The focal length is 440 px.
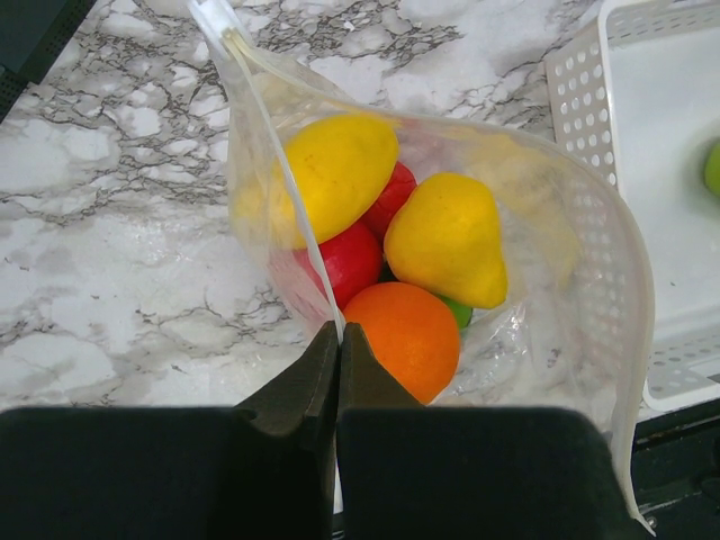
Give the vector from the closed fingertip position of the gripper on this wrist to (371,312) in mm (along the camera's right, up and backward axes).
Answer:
(11, -1, -92)

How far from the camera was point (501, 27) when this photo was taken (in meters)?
0.36

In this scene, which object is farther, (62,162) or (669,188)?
(669,188)

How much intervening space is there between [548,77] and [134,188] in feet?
1.12

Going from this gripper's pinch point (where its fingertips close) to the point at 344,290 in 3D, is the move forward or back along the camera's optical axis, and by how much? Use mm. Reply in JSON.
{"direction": "forward", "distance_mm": 122}

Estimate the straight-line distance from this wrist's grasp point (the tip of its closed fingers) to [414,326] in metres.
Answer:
0.09

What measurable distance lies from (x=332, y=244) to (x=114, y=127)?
0.20 meters

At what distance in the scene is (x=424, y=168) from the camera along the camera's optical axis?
1.184ft

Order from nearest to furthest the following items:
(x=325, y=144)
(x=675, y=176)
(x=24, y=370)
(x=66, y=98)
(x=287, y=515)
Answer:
(x=287, y=515) → (x=325, y=144) → (x=66, y=98) → (x=24, y=370) → (x=675, y=176)

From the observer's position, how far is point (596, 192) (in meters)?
0.33

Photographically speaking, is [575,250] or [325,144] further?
[575,250]

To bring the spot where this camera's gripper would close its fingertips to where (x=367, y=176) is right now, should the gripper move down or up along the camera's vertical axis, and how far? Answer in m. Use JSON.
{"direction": "up", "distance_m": 0.075}

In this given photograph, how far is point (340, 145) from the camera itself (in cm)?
24.1

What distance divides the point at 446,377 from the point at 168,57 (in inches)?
11.90

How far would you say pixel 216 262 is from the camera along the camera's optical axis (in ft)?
1.15

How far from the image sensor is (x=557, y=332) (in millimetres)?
400

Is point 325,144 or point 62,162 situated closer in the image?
point 325,144

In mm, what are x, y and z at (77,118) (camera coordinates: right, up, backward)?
(-213, 116, -323)

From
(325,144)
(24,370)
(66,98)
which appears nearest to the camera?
(325,144)

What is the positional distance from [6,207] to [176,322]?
0.487ft

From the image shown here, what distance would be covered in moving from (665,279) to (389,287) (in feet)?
1.00

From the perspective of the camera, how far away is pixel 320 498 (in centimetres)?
6.3

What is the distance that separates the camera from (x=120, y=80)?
0.32 metres

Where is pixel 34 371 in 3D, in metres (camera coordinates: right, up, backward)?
(-0.260, -0.076, -0.343)

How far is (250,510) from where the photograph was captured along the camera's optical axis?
42mm

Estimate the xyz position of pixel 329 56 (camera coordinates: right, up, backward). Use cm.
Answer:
(-2.7, 17.0, -34.1)
